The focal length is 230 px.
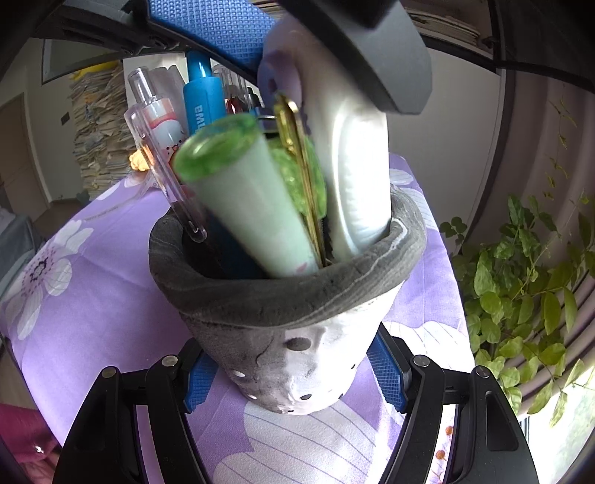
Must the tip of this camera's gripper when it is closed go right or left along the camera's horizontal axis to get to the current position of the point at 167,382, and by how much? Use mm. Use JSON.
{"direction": "left", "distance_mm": 45}

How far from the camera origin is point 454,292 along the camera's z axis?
0.15m

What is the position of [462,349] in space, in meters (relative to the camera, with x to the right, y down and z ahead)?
(0.111, 0.063, 0.114)

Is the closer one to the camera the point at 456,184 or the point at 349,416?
the point at 349,416

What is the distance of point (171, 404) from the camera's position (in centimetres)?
5.3

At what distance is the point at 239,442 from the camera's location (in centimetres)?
8.6

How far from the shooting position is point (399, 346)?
0.274 ft

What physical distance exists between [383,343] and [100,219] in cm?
39.8

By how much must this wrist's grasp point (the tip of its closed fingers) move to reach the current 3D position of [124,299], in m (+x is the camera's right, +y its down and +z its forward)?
(-0.146, 0.001, 0.025)

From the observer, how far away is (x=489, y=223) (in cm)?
58.4

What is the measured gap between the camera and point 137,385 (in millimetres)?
60

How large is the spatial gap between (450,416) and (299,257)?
130 millimetres

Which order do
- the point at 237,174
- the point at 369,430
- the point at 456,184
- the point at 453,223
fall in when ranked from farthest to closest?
the point at 456,184, the point at 453,223, the point at 369,430, the point at 237,174

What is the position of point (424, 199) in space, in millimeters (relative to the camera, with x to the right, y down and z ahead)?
(171, -74, 266)

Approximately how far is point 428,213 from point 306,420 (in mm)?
251

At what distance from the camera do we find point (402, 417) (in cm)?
9.0

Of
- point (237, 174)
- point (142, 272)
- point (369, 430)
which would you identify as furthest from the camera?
point (142, 272)

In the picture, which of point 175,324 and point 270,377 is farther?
point 175,324

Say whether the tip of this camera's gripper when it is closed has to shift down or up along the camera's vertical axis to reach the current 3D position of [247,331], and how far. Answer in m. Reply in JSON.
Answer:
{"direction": "up", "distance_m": 0.022}

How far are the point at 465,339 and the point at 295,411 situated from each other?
0.12 metres

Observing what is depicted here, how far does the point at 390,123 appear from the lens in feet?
1.78

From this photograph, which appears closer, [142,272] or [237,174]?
[237,174]

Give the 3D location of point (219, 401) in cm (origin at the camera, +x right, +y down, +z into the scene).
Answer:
(-4.2, 8.0, 10.2)

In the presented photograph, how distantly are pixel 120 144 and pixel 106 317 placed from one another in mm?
1152

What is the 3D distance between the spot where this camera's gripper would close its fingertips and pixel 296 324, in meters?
0.09

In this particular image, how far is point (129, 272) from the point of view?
0.18m

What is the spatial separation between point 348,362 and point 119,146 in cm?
130.9
